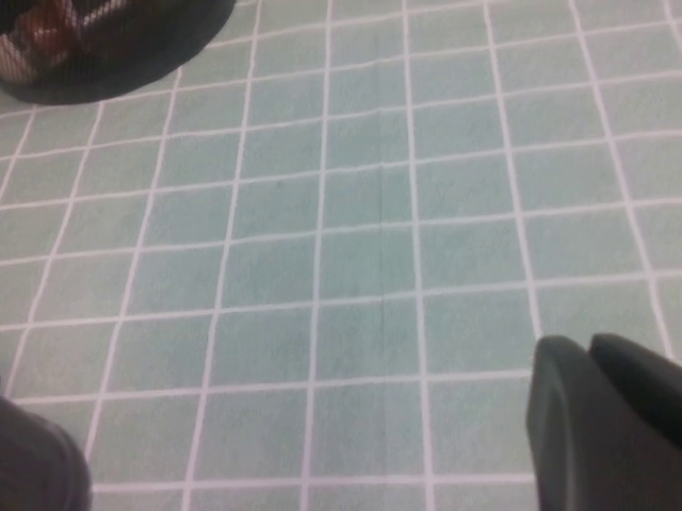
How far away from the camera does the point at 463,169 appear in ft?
1.099

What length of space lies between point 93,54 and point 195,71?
0.225 feet

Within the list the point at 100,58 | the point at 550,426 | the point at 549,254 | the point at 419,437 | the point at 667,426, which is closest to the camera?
the point at 667,426

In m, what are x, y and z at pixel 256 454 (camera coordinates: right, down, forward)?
(-0.035, 0.078, 0.274)

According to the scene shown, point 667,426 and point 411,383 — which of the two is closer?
point 667,426

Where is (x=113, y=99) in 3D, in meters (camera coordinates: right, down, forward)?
(-0.145, -0.110, 0.420)

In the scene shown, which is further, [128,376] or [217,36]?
[217,36]

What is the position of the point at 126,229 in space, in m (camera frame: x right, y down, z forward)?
(-0.117, -0.022, 0.357)

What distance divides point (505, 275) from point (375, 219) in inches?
2.81

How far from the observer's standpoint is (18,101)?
437 millimetres

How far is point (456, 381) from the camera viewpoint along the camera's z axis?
0.275m

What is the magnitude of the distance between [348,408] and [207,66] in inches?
10.02

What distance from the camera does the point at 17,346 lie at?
1.071 ft

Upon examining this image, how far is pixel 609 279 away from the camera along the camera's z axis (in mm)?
287

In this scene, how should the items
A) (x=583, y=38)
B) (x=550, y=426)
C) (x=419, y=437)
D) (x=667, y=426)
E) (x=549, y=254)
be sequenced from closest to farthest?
(x=667, y=426) → (x=550, y=426) → (x=419, y=437) → (x=549, y=254) → (x=583, y=38)

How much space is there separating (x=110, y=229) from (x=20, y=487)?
155mm

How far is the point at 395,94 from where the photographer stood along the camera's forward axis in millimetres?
374

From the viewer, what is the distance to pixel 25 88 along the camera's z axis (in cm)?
43.0

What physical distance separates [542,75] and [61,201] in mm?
282

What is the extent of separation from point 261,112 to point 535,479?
10.00 inches

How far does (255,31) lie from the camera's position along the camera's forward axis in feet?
1.411

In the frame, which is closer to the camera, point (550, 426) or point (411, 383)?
point (550, 426)

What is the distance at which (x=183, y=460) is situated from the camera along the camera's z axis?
278 millimetres
